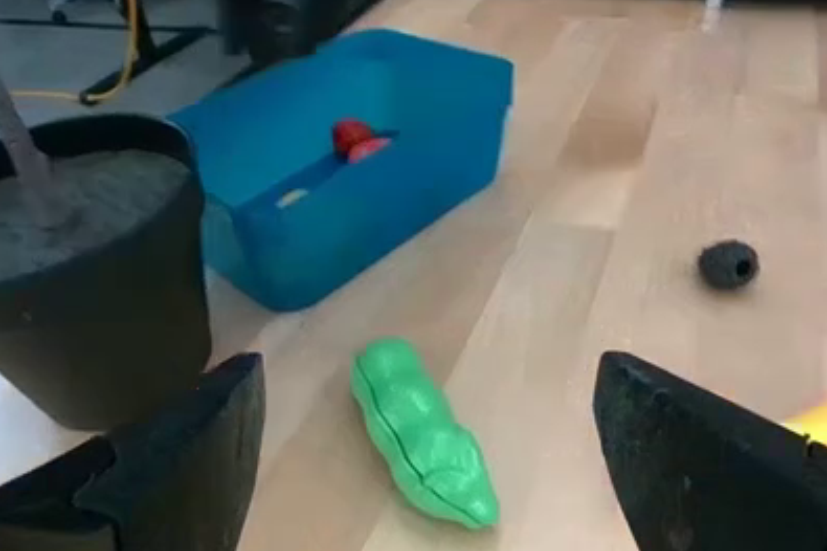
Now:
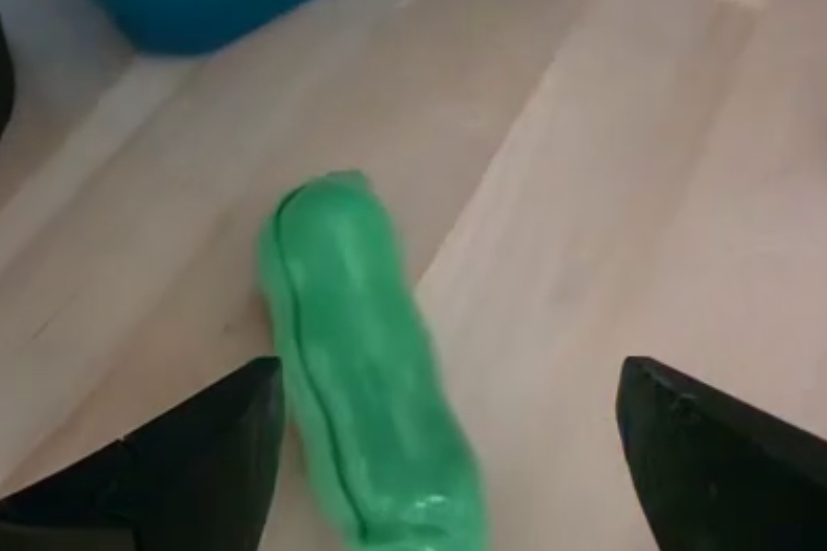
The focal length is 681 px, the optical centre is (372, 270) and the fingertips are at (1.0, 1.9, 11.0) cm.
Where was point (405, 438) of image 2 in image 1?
[436, 435]
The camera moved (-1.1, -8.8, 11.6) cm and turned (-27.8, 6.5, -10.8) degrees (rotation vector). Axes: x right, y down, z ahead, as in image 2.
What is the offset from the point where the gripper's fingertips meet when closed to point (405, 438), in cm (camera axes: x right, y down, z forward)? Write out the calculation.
Same point in image 1: (436, 435)
Lens distortion: small
Corrected for the turn = (436, 435) rotated by (27.8, -6.5, 10.8) degrees = (357, 101)
Disparity in y = 101 − 438 = -337 px
Pixels from centre = 101 − 270 = -169 px
Depth = (focal length × move down − pixels from centre × move ahead) ÷ disparity = (681 × (-8.8) − (-169) × 11.6) ÷ (-337) = (-5992.8 − (-1960.4)) ÷ (-337) = -4032.4 ÷ (-337) = 12.0 cm
Right of the camera = (x − centre x) × depth ÷ focal length = (405 − 372) × 12.0 ÷ 681 = 0.6 cm
Down from the camera = (y − centre y) × depth ÷ focal length = (438 − 270) × 12.0 ÷ 681 = 3.0 cm
From the fingertips = (right, down, depth) − fingertips = (0.6, 3.0, 12.0) − (1.0, 1.9, 11.0) = (-0.4, 1.1, 1.0) cm
Would the fingertips close on that exact spot? maybe
